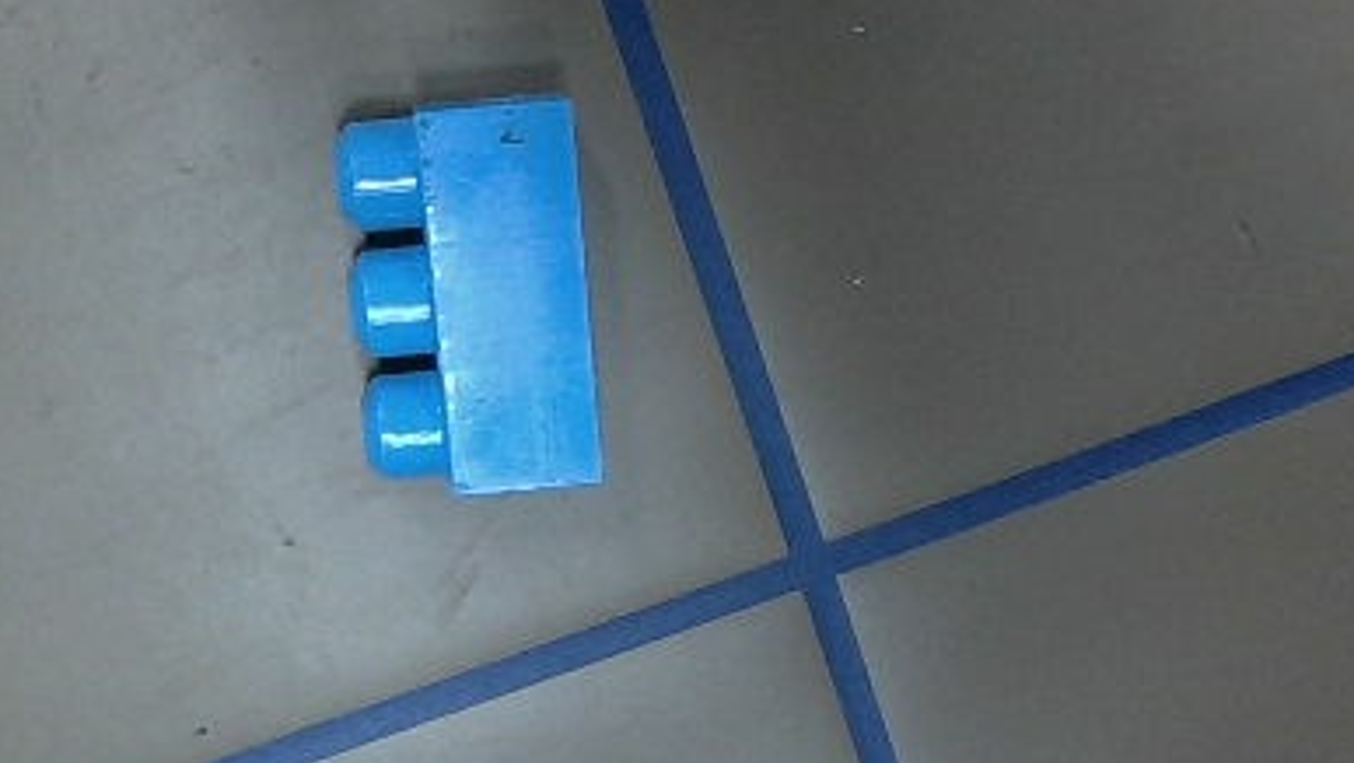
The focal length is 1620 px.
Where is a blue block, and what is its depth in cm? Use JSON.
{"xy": [484, 299], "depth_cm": 38.7}
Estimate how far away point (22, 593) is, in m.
0.42
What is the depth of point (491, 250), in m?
0.39
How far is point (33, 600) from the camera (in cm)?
42.4
